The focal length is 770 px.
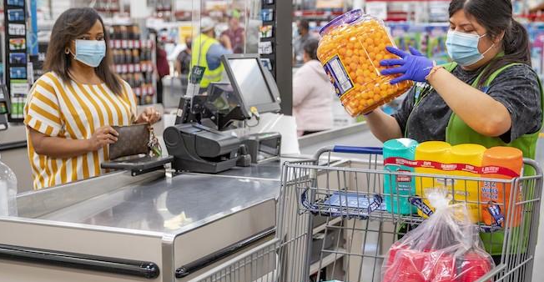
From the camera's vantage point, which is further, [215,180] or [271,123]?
[271,123]

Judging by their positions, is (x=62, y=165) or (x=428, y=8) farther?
(x=428, y=8)

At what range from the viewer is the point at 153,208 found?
108 inches

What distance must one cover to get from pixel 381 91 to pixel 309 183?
0.32m

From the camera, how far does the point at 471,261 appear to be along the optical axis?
1.76 m

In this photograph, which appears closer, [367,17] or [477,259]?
[477,259]

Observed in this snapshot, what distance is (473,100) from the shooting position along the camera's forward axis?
6.57 ft

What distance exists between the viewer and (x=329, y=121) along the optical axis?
670 centimetres

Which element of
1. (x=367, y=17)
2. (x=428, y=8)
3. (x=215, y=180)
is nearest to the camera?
(x=367, y=17)

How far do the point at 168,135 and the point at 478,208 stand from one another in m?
1.82

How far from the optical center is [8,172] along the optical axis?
8.46 ft

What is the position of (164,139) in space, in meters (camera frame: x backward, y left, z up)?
(-3.39, 0.47, 0.01)

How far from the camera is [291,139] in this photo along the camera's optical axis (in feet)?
13.0

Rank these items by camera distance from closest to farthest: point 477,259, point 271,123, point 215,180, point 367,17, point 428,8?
point 477,259 → point 367,17 → point 215,180 → point 271,123 → point 428,8

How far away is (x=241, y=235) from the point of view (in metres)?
2.62

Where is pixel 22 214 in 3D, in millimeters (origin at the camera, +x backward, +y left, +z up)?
(-2709, 880, -257)

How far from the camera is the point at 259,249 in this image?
6.36 feet

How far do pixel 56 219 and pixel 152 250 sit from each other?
1.87 feet

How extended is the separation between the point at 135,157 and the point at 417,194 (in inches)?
65.9

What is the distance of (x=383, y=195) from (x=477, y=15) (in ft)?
2.04

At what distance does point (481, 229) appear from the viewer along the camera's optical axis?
1.83 m

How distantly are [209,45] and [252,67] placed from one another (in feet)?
9.15

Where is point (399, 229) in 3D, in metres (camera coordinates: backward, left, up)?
(-2.24, -0.37, -0.26)
